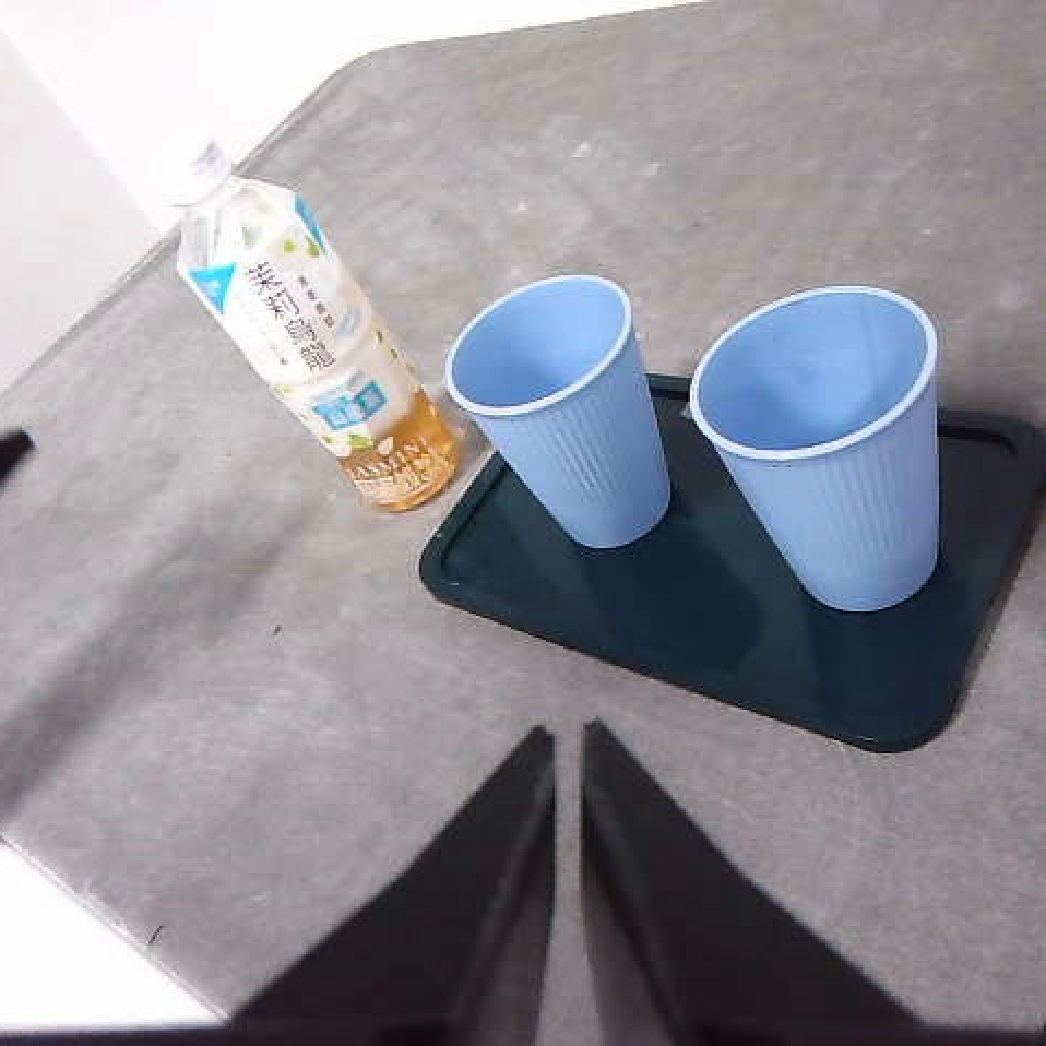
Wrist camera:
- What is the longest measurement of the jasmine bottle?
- approx. 0.201 m
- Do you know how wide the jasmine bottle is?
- approx. 0.063 m
